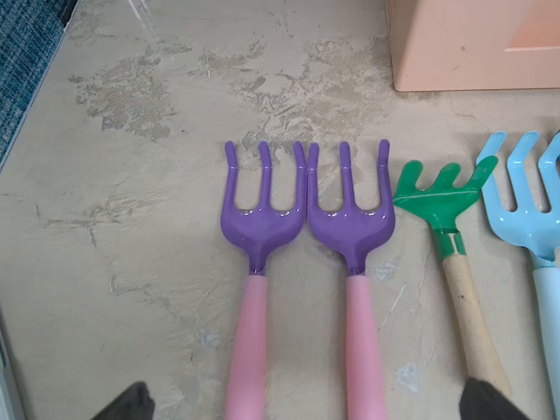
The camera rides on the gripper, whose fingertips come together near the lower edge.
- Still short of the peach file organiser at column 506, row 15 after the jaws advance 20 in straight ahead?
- No.
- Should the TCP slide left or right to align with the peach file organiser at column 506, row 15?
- Right.
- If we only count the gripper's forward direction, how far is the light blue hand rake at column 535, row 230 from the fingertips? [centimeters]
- 15.8 cm.
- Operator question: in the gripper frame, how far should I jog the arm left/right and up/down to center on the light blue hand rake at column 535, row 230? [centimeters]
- 17.6 cm to the right and 3.2 cm down.
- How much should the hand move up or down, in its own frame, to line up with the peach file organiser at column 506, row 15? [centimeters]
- 10.8 cm up.
